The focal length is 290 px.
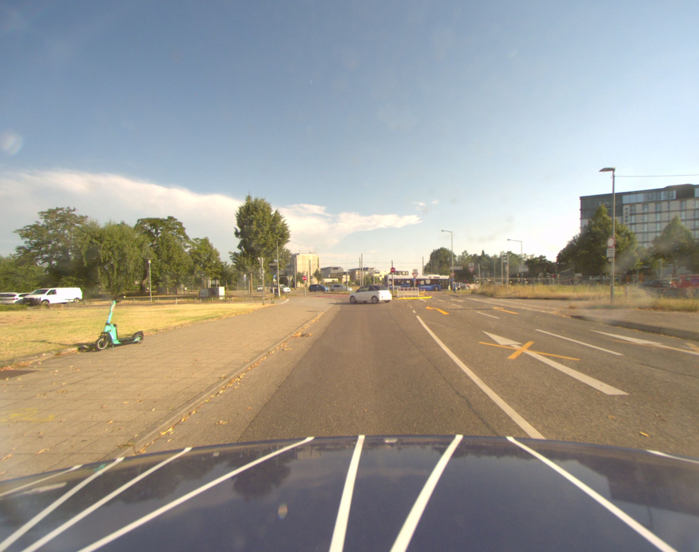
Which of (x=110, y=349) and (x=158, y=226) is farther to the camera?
(x=158, y=226)

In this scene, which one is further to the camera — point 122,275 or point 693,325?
point 122,275

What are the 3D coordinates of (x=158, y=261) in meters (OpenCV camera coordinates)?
(-27.09, -1.92, 42.77)

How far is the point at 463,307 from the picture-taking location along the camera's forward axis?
695 inches

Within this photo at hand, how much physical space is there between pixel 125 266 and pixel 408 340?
4590 cm

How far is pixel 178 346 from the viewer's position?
7.81 m

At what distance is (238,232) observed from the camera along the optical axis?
34.4 m

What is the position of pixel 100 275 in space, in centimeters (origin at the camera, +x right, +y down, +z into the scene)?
(-3281, 4, 3995)

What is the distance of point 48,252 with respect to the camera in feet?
136

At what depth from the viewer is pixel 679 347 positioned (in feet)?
20.3

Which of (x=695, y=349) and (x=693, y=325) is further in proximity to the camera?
(x=693, y=325)

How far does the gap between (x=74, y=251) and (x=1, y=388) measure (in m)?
52.6

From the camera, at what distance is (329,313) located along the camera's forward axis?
16599 millimetres

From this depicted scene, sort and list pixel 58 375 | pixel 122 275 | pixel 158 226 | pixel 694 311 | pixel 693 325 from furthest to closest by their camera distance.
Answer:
pixel 158 226 > pixel 122 275 > pixel 694 311 > pixel 693 325 > pixel 58 375

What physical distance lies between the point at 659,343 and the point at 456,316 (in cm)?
700

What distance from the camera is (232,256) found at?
1290 inches

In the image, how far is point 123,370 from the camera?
221 inches

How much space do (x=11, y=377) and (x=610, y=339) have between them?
13040 millimetres

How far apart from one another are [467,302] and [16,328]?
23.7 m

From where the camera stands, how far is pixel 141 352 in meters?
7.12

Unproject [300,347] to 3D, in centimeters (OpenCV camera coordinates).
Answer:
(-132, 200, 805)

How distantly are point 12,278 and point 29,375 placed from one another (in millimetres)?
95260

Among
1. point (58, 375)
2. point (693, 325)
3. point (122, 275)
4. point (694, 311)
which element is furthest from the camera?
point (122, 275)
